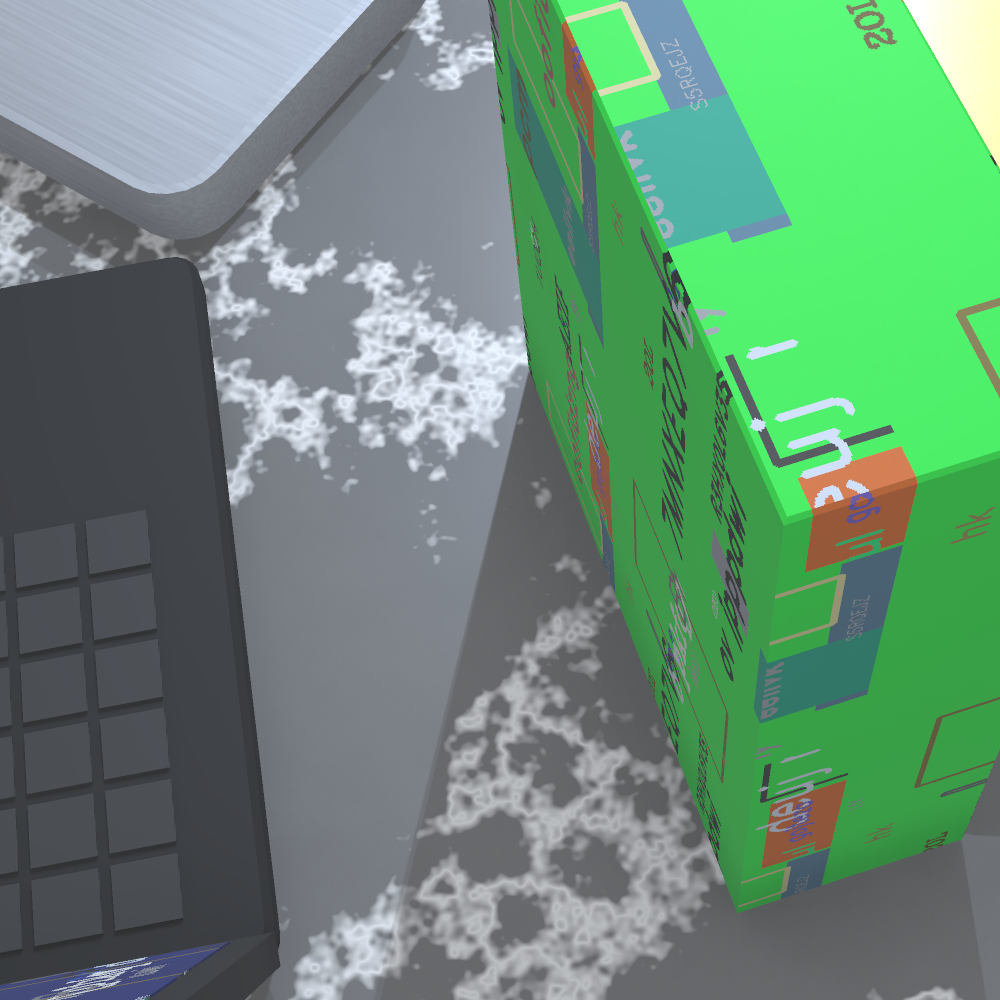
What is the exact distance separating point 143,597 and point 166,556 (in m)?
0.013

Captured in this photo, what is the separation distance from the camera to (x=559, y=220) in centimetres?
39.5

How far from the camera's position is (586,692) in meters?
0.476

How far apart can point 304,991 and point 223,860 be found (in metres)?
0.036

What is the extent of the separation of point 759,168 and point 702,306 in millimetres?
29

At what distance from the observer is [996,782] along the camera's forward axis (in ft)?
1.498

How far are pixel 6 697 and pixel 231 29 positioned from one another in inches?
9.12

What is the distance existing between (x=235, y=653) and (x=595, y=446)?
0.353 feet

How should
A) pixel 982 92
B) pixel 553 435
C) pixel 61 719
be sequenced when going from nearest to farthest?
pixel 982 92
pixel 61 719
pixel 553 435

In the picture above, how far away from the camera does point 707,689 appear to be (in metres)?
0.390

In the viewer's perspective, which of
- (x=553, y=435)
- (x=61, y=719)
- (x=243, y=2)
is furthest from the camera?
(x=243, y=2)

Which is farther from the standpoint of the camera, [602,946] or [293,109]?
[293,109]

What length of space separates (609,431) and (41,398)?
18.1 cm

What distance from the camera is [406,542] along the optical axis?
0.501 metres

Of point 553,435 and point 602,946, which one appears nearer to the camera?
point 602,946

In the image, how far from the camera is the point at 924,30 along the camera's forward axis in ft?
1.410

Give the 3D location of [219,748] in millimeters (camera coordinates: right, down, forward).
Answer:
(-68, 61, 463)

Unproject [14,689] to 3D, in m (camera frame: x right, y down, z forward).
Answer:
(-0.122, 0.047, 0.475)

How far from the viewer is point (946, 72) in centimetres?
42.3

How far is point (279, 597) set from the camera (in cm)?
49.5

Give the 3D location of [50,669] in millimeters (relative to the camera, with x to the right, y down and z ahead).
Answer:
(-113, 43, 476)

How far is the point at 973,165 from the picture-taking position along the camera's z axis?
30.6 cm

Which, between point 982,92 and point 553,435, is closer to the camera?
point 982,92
